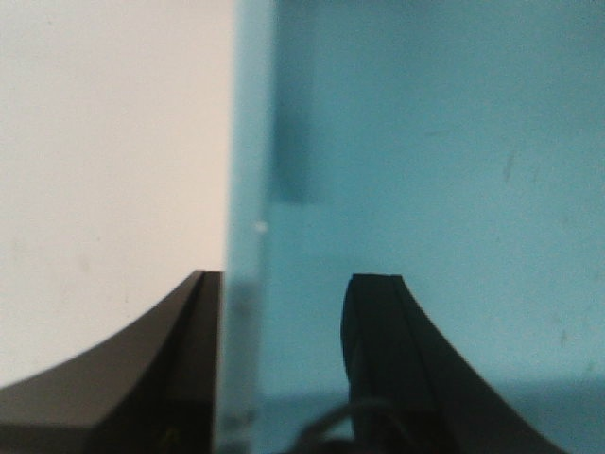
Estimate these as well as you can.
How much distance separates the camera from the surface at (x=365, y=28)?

Close to 7.1 inches.

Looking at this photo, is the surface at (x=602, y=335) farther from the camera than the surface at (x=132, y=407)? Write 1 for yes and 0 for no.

1

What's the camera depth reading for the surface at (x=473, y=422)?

The depth is 2.6 inches.

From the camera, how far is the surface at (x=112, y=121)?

The depth is 7.8 inches.

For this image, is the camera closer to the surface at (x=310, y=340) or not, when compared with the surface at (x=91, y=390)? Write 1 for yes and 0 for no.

0

